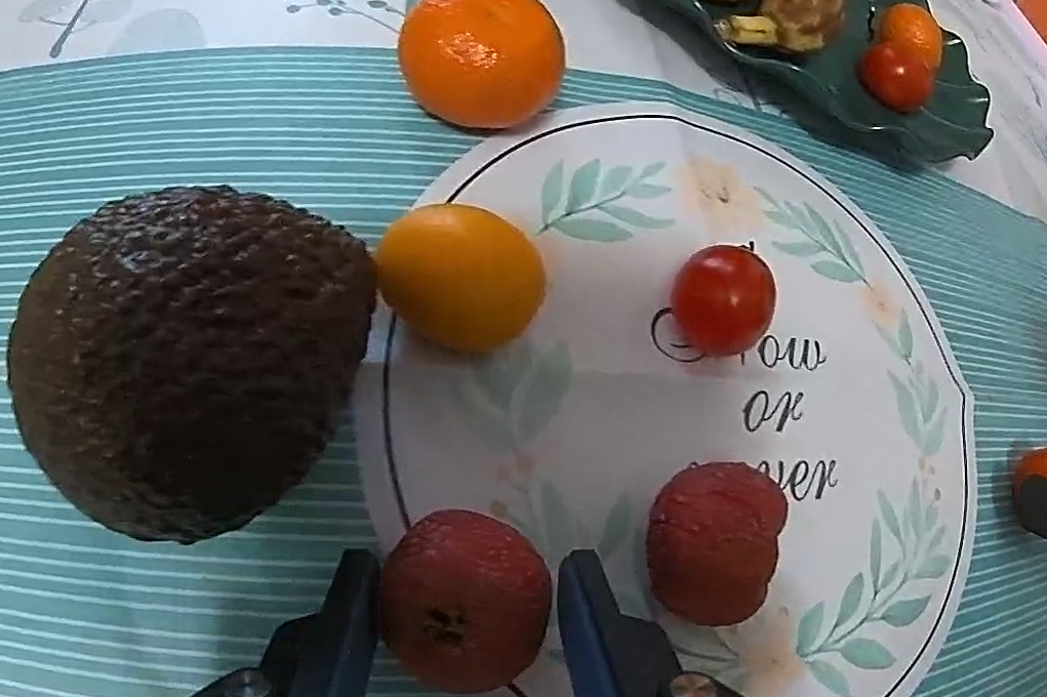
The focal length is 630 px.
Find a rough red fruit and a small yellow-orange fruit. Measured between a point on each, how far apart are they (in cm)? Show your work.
Rough red fruit: at (465, 601), depth ≈ 10.3 cm
Small yellow-orange fruit: at (459, 291), depth ≈ 12.9 cm
Offset across the image ≈ 5.7 cm
Depth offset = 12.9 − 10.3 = 2.6 cm
Straight-line distance = √(offset across the image² + depth offset²) = √(5.7² + 2.6²) = 6.3 cm
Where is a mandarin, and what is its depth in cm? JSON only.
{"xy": [482, 50], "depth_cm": 14.1}
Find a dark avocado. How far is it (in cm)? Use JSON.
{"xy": [193, 388], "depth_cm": 8.2}
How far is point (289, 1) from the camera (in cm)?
18.1
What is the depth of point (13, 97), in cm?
15.4
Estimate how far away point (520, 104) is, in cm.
15.3
